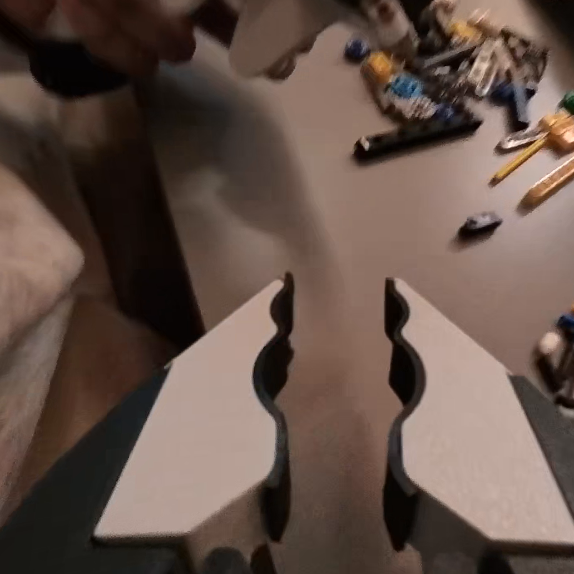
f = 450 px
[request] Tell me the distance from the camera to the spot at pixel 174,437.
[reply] 7.9 cm
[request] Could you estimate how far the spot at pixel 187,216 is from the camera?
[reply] 20.7 cm
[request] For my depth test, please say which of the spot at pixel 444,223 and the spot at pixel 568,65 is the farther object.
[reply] the spot at pixel 568,65
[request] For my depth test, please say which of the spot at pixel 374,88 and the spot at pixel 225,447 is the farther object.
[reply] the spot at pixel 374,88
